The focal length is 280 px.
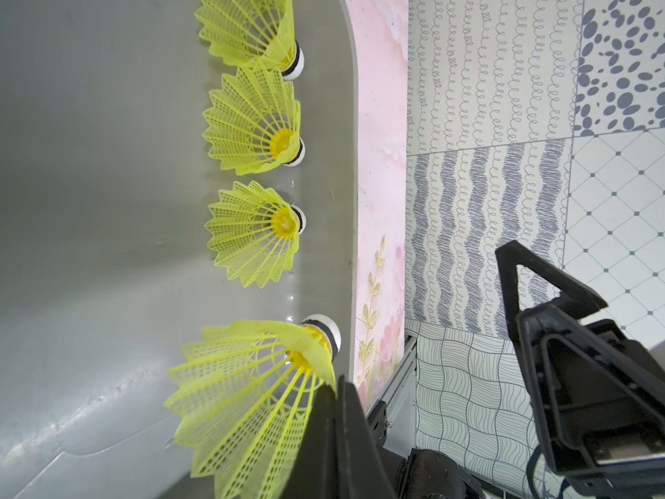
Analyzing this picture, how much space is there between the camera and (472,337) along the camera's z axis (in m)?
0.59

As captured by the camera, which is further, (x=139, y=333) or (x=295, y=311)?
(x=295, y=311)

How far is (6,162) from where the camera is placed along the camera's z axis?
11.1 cm

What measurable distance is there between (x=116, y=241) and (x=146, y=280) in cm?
2.5

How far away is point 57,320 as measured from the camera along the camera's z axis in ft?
0.42

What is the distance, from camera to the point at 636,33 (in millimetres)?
403

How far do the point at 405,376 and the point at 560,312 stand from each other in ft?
1.72

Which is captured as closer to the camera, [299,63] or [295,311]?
[299,63]

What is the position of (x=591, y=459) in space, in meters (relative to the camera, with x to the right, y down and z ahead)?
(0.124, 0.094, 0.135)

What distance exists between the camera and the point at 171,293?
0.554ft

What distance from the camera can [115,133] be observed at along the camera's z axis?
14.0cm

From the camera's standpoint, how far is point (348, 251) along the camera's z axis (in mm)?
238

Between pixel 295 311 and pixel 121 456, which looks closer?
pixel 121 456

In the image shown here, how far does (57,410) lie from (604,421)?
25.9 cm

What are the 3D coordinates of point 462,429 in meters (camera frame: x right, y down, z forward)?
(0.294, 0.381, 0.638)

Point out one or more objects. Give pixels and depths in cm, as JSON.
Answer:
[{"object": "storage box", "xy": [84, 402], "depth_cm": 13.8}]

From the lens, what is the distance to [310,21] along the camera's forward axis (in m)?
0.21

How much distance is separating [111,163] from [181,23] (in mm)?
89
